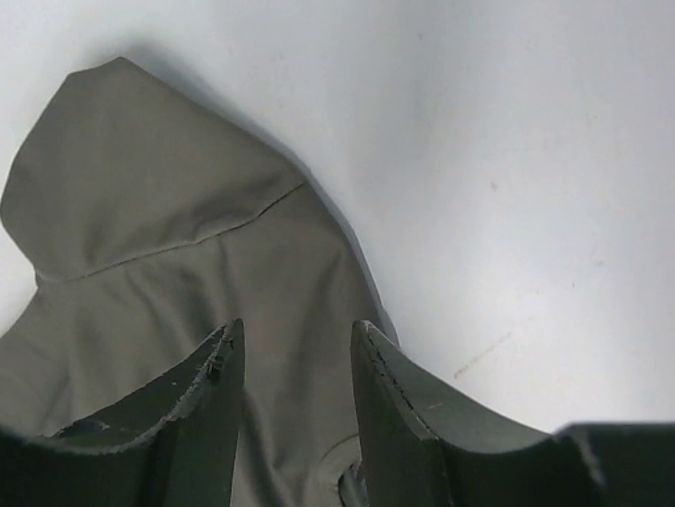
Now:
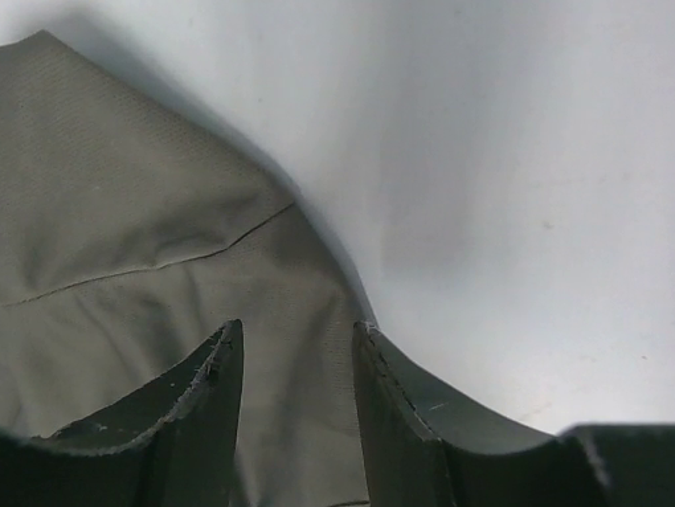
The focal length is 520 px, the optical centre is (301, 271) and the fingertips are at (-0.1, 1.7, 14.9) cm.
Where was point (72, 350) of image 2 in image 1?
[116, 324]
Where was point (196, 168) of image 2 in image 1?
[231, 159]
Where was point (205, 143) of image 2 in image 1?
[238, 139]
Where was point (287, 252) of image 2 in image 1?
[301, 220]
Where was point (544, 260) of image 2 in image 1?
[493, 213]
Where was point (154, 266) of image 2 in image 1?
[193, 241]
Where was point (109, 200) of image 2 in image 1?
[159, 188]
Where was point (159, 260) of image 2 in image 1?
[198, 235]
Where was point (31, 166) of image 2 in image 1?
[100, 161]
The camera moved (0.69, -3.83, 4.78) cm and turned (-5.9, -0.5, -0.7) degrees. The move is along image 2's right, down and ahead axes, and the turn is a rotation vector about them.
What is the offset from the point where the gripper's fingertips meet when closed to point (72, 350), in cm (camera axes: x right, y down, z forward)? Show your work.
Match in image 1: (116, 324)
Lens distortion: small
Corrected for the turn = (116, 324) rotated by (5.9, 0.5, 0.7) degrees = (122, 268)
Shift in y = 268 - 350 = -82 px
Pixels from centre = 268 - 271 = -3 px
Depth = (focal length * move down - pixels from centre * move ahead) / shift = (520 * (-3.83) - (-3) * 4.78) / (-82) = (-1991.6 - (-14.34)) / (-82) = -1977.26 / (-82) = 24.1 cm
Right of the camera = (x - centre x) * depth / focal length = (72 - 301) * 24.1 / 520 = -10.6 cm
Down from the camera = (y - centre y) * depth / focal length = (350 - 271) * 24.1 / 520 = 3.7 cm
From the fingertips = (right, down, depth) - fingertips = (-10.6, 3.7, 24.1) - (-0.1, 1.7, 14.9) = (-10.5, 2.0, 9.2) cm
Between the fingers? no
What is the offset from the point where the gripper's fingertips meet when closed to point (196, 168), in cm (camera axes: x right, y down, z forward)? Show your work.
Match in image 1: (231, 159)
Lens distortion: small
Corrected for the turn = (231, 159) rotated by (5.9, 0.5, 0.7) degrees = (235, 101)
Shift in y = 101 - 168 = -67 px
Pixels from centre = 101 - 271 = -170 px
Depth = (focal length * move down - pixels from centre * move ahead) / shift = (520 * (-3.83) - (-170) * 4.78) / (-67) = (-1991.6 - (-812.6)) / (-67) = -1179 / (-67) = 17.6 cm
Right of the camera = (x - centre x) * depth / focal length = (196 - 301) * 17.6 / 520 = -3.6 cm
Down from the camera = (y - centre y) * depth / focal length = (168 - 271) * 17.6 / 520 = -3.5 cm
From the fingertips = (right, down, depth) - fingertips = (-3.6, -3.5, 17.6) - (-0.1, 1.7, 14.9) = (-3.5, -5.2, 2.7) cm
Between the fingers? no
